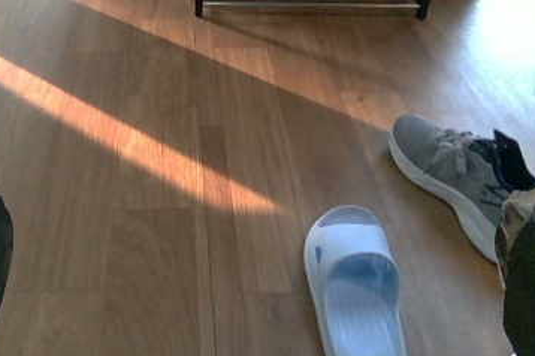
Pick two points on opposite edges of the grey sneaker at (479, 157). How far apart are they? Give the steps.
True size ≈ 12.3 cm
Edge pixels: (440, 196), (503, 134)
Size in pixels = √((503 - 440)² + (196 - 134)²) = 88 px
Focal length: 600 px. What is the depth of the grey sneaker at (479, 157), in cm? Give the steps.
Distance from the camera = focal length · true size / size in pixels = 600 · 12.3 / 88 = 83.9 cm
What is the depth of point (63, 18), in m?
1.212
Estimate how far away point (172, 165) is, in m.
0.845
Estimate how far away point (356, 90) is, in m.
1.011
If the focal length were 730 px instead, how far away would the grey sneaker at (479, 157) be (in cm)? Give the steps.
Distance from the camera = focal length · true size / size in pixels = 730 · 12.3 / 88 = 102.0 cm
